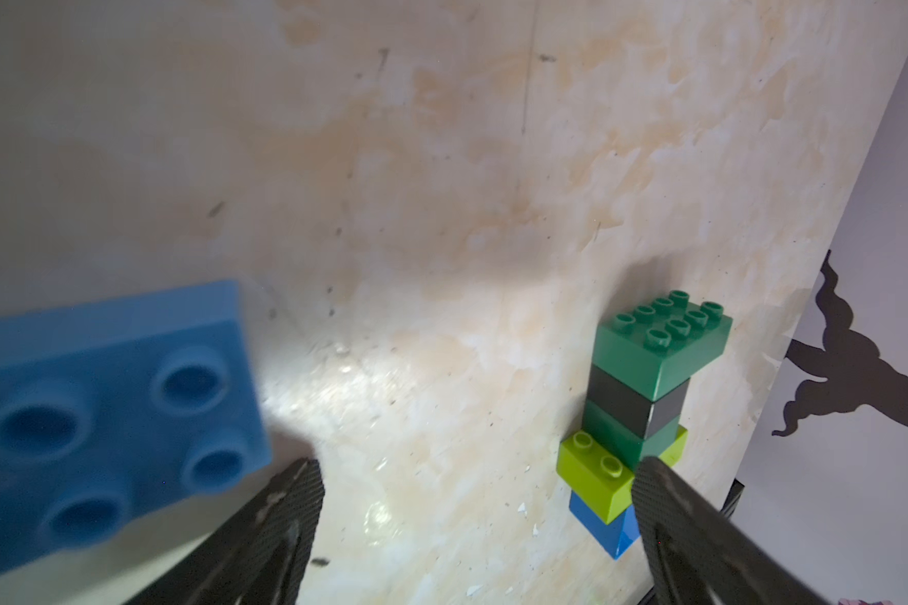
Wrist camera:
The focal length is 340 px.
Query: alignment move for the light blue brick @ column 110, row 416? Answer in cm. Roughly is fine.
Result: Just 6 cm to the left and 5 cm up.
Query: Compute the depth of the light blue brick @ column 110, row 416 in camera coordinates. Answer in cm. Roughly is fine.
Result: Roughly 5 cm.
